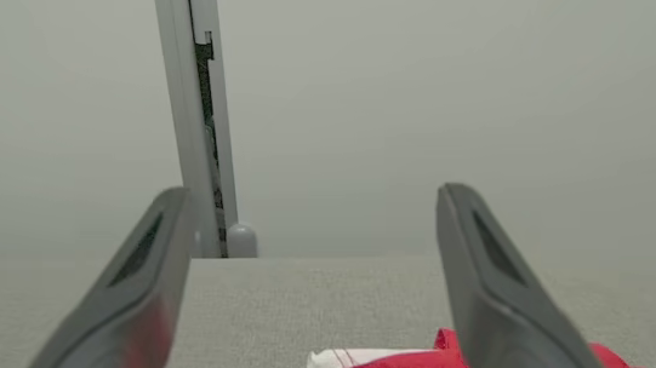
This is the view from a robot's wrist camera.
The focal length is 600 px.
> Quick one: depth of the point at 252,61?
71.4 centimetres
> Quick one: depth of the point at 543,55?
69.8 centimetres
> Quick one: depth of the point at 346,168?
77.3 centimetres
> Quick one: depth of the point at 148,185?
77.2 centimetres
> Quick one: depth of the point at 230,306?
43.5 centimetres
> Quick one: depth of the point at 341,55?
70.8 centimetres
